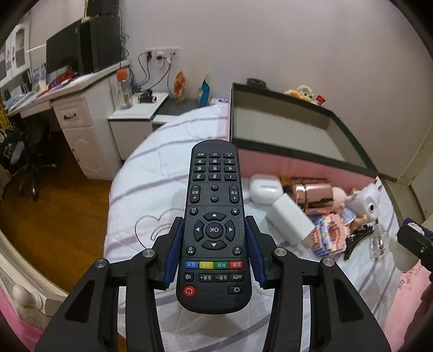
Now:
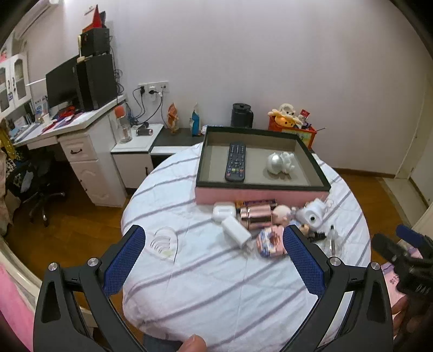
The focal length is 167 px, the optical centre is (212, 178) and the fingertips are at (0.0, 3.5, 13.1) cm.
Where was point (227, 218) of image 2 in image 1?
[281, 198]
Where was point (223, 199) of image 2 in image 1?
[265, 171]
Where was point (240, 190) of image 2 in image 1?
[291, 160]
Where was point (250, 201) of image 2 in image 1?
[299, 177]
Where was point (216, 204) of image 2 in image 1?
[255, 178]
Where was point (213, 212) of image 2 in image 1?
[251, 188]
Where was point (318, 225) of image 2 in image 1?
[376, 216]
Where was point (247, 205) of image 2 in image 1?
[300, 182]
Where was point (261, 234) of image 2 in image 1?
[319, 224]
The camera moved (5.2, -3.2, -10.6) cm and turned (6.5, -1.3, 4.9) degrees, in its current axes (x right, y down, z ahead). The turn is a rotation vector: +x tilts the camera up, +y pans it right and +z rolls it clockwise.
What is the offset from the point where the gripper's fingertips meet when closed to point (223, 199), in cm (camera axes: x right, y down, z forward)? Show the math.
Match in image 1: (265, 171)
Lens distortion: small
Without the rotation = (265, 171) rotated by (-6.5, 1.3, -4.9) degrees = (269, 185)
Shift in x = 269 − 223 = 46 px
Pixels from centre = 269 − 212 = 57 px
Depth = (focal length × move right − pixels from centre × move ahead) / shift = (167 × 5.2 − 57 × (-10.6)) / 46 = (868.4 − (-604.2)) / 46 = 1472.6 / 46 = 32.0 cm
Right of the camera ≈ 2.2 cm
Down from the camera ≈ 4.2 cm
From the fingertips = (right, down, depth) − fingertips = (2.2, 4.2, 32.0) − (0.0, 3.5, 13.1) = (2.2, 0.7, 18.9) cm
If I closed now, would that point be between the fingertips? no
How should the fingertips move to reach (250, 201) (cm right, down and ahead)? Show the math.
Match in image 1: (299, 177)
Lens distortion: too large to triangulate
Depth ≈ 31.3 cm
Right of the camera ≈ 7.4 cm
Down from the camera ≈ 4.4 cm
From the fingertips = (right, down, depth) − fingertips = (7.4, 4.4, 31.3) − (0.0, 3.5, 13.1) = (7.4, 0.9, 18.2) cm
If I closed now, would that point be between the fingertips? no
